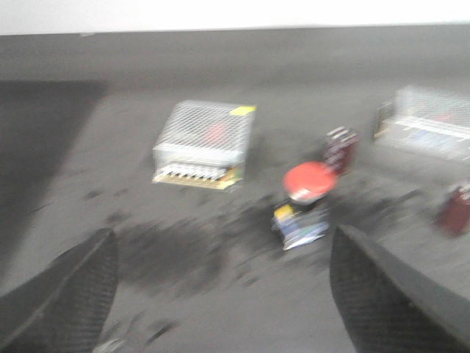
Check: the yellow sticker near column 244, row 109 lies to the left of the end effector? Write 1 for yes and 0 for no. 0
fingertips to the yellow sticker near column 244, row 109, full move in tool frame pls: 29 mm right / 45 mm down / 378 mm forward
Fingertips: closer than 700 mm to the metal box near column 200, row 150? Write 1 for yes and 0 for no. 1
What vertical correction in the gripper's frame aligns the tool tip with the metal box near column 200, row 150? 71 mm down
